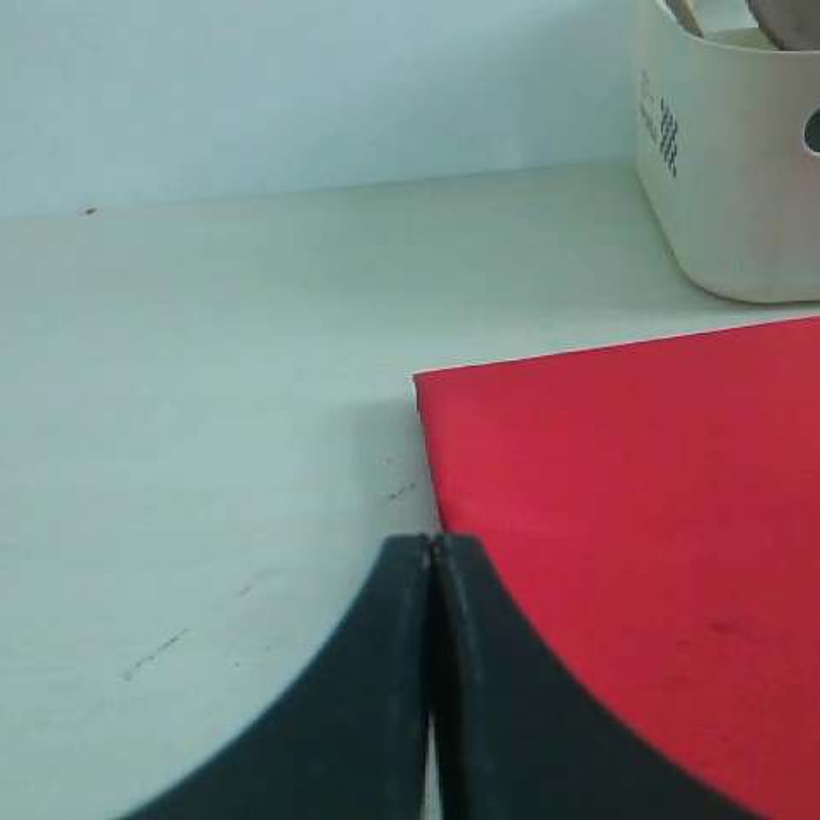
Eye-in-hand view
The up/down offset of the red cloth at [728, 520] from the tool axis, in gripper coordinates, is 0.103 meters down.
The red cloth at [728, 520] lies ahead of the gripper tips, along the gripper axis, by 0.195 meters.
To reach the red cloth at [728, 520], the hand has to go right.
